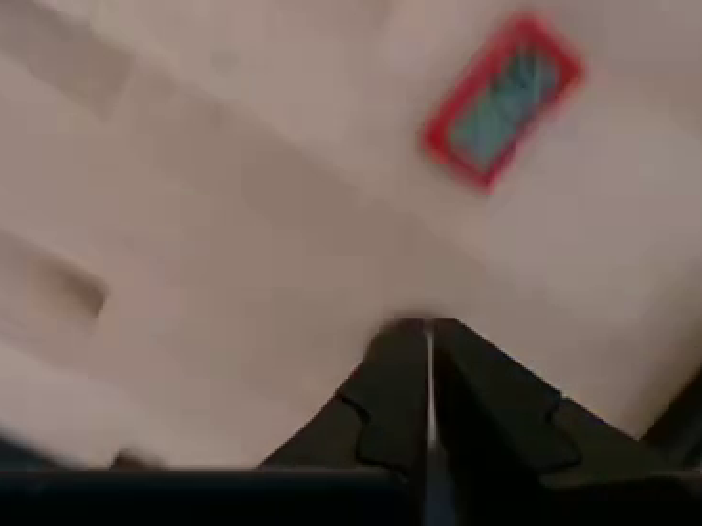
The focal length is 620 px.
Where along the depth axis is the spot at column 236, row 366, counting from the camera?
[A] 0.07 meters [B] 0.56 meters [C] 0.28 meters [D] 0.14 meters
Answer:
[C] 0.28 meters
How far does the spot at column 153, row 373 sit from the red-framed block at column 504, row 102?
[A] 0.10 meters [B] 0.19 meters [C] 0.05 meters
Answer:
[B] 0.19 meters
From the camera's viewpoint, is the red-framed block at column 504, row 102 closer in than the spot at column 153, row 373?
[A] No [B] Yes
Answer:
[B] Yes
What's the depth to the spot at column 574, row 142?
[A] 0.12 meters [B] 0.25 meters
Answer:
[B] 0.25 meters
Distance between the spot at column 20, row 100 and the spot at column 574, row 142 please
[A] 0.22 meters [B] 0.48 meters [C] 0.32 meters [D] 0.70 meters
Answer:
[A] 0.22 meters
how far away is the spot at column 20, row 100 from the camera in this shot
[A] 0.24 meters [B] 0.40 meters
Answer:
[A] 0.24 meters
